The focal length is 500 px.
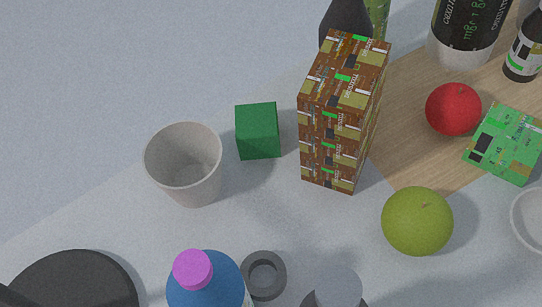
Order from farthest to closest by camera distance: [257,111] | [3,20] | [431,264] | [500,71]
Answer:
1. [3,20]
2. [500,71]
3. [257,111]
4. [431,264]

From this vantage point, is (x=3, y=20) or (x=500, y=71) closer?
(x=500, y=71)

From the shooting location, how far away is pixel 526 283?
0.54m

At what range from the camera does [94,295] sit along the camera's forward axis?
546mm

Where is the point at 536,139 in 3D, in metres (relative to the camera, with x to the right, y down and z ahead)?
(0.313, -0.016, 0.594)

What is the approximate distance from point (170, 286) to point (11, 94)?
135.4cm

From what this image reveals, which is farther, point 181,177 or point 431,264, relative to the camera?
point 181,177

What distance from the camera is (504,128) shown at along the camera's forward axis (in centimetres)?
60.5

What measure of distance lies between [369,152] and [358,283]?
13.12 inches

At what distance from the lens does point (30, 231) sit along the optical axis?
2.009ft

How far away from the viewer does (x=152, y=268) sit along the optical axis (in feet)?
1.89

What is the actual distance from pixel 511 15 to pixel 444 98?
0.24 m

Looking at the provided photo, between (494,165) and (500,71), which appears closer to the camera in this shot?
(494,165)

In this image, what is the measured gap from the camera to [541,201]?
0.57 m

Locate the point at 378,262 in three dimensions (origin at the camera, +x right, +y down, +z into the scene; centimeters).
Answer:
(12.0, 12.1, 55.9)

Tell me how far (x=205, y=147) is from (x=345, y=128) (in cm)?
19.4

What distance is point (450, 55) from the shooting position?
66.8 centimetres

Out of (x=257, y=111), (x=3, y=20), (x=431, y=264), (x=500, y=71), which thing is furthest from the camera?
(x=3, y=20)

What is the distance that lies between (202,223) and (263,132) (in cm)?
13.0

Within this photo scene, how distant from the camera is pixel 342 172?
1.853ft

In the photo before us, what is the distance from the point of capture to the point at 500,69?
68.4 centimetres

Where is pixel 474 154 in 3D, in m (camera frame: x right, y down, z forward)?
(0.240, 0.002, 0.595)

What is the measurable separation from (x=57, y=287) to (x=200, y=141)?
8.93 inches
